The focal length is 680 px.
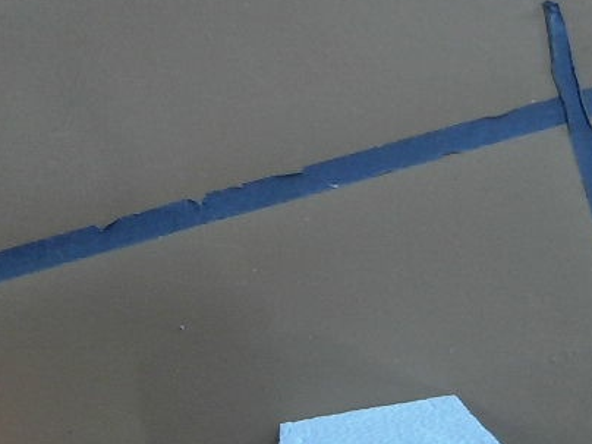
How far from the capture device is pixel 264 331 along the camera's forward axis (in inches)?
9.12

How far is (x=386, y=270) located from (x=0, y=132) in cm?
13.6

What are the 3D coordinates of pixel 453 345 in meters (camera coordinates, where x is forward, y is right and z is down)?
(0.232, 0.054, 0.042)

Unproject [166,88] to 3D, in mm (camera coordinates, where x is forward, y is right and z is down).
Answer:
(231, -43, -45)

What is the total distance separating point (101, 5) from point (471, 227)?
14.6 centimetres

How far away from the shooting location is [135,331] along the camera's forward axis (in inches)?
9.12

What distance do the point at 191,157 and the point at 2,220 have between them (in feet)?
0.212

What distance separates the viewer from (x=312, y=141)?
0.759 ft

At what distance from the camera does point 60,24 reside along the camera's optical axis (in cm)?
23.1

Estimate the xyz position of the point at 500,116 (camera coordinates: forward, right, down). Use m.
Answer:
(0.231, 0.071, -0.037)

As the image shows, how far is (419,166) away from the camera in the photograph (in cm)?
23.1

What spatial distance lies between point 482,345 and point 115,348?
0.123m

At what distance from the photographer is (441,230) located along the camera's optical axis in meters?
0.232

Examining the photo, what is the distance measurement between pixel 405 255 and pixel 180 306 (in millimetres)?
77

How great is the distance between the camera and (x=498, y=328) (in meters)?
0.232

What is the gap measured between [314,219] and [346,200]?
0.013m

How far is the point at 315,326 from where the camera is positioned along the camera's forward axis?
232 millimetres

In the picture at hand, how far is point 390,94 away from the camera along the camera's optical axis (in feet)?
0.759
